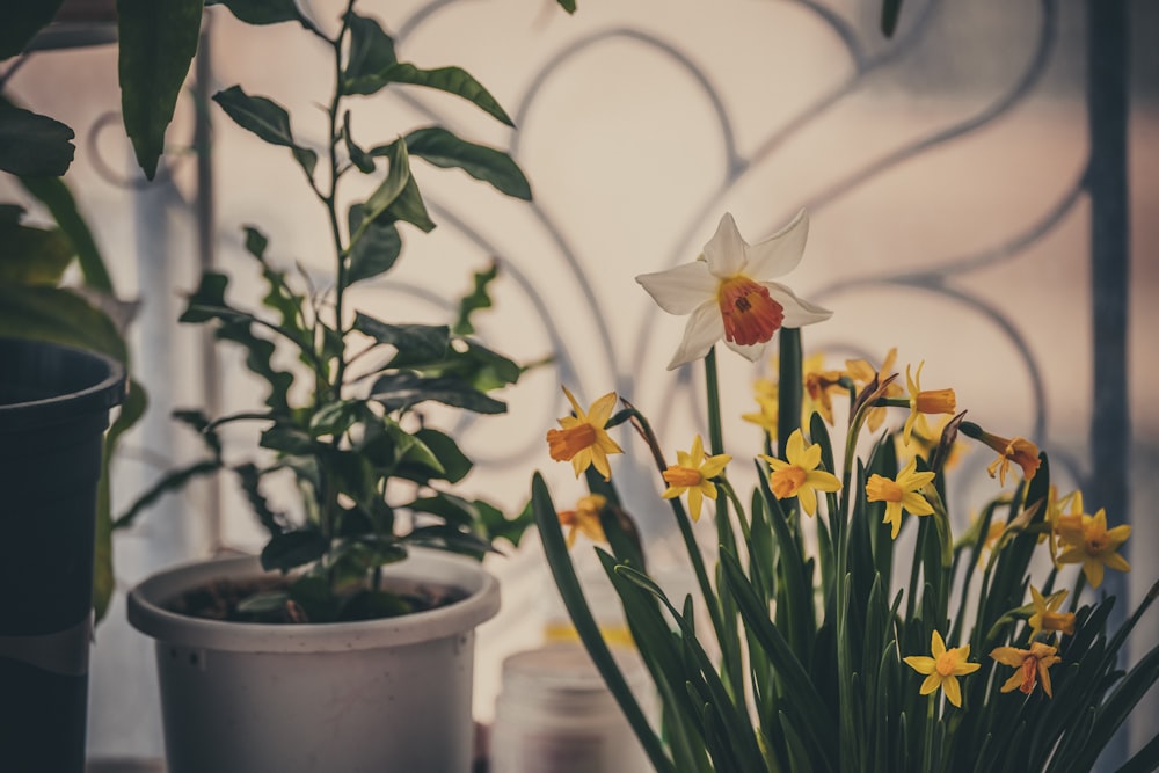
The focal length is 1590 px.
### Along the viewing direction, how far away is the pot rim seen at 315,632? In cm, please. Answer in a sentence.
The camera sees the pot rim seen at 315,632 at a depth of 77.0 cm.

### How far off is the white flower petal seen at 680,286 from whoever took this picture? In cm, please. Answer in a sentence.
The scene depth at the white flower petal seen at 680,286 is 70.6 cm.

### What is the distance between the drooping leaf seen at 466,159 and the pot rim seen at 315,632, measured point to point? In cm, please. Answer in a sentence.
The distance of the drooping leaf seen at 466,159 from the pot rim seen at 315,632 is about 24.4 cm.

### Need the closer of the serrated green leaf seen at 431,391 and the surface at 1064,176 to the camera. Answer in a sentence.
Looking at the serrated green leaf seen at 431,391 and the surface at 1064,176, what sits nearer the lens is the serrated green leaf seen at 431,391.

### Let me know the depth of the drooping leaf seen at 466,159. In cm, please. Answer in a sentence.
The drooping leaf seen at 466,159 lies at roughly 79.4 cm from the camera.

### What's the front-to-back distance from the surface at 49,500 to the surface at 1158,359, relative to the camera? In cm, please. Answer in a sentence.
Depth-wise, the surface at 1158,359 exceeds the surface at 49,500 by 28.2 cm.

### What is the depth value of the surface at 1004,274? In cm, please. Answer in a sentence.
The surface at 1004,274 appears at a camera distance of 102.6 cm.

